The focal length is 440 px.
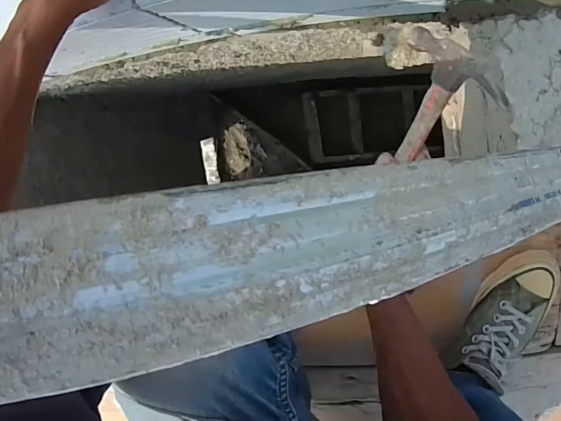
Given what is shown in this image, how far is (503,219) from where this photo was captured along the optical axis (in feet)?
0.43

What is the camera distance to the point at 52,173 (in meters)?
1.16

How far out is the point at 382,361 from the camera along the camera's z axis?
402 mm

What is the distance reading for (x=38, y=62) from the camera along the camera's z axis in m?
0.29

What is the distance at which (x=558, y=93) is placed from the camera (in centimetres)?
51.0

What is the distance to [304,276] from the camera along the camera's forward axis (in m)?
0.09

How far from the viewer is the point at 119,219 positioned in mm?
74

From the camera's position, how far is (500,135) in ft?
1.93

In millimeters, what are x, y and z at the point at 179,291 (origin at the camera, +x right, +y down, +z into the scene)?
(-18, 14, 76)

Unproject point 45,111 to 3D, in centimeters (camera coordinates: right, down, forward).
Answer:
(-63.0, -26.3, 104.1)

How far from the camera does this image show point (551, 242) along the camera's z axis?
498mm

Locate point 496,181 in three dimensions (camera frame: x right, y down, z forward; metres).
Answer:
(0.073, -0.009, 0.137)
